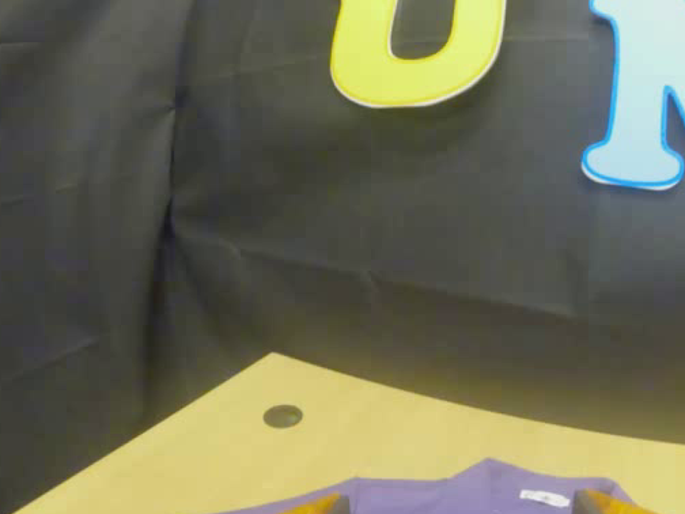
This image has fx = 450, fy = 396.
- Let me know the depth of the point at <204, 419>. (in inches)
= 21.9
- Let me know the depth of the wooden table seen at <676, 482>. (in inches)
= 12.7
- Let me know the depth of the point at <186, 36>. (in inches)
= 34.5
- Let me know the depth of the point at <434, 256>. (in inches)
= 22.3
